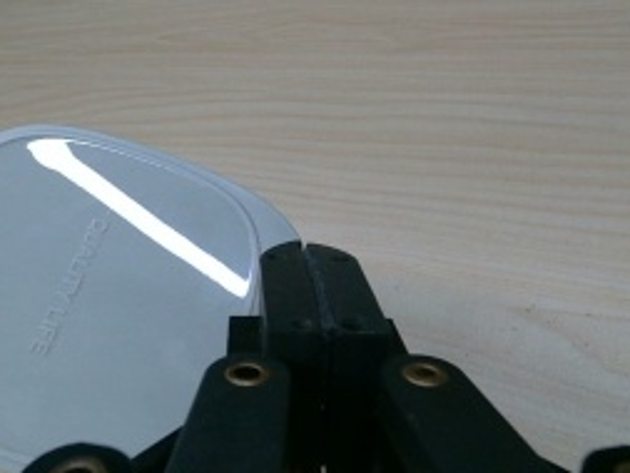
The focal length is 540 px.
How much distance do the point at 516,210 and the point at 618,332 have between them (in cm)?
6.5

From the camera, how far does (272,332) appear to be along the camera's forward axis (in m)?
0.079

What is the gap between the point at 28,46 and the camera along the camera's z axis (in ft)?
1.490

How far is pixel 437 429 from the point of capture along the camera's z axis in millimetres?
62

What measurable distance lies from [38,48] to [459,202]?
386 millimetres

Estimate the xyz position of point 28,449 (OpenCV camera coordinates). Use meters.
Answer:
(-0.066, 0.049, 0.117)

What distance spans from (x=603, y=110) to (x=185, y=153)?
21.9 centimetres

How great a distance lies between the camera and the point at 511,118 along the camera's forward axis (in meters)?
0.279

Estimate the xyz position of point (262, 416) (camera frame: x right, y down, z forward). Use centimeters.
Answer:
(-0.6, 2.1, 6.2)

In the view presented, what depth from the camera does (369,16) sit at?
0.354 m

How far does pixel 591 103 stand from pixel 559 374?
138 millimetres

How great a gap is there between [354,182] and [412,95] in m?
0.064

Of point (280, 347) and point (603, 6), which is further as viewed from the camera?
point (603, 6)

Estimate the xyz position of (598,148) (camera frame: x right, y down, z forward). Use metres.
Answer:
(0.126, -0.039, 0.258)

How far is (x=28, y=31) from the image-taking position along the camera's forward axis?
0.470 m

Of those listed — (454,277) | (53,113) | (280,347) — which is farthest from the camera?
(53,113)

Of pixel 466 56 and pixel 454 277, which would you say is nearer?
pixel 454 277

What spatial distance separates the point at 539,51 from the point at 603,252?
126 millimetres

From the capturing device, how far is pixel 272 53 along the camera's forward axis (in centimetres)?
35.8

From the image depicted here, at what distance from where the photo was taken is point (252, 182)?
0.973ft

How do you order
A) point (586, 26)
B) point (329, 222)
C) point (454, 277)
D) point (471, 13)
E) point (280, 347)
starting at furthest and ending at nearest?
point (471, 13) > point (586, 26) > point (329, 222) > point (454, 277) > point (280, 347)

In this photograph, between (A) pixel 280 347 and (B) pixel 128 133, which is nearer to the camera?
(A) pixel 280 347

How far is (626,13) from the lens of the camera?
0.984 feet
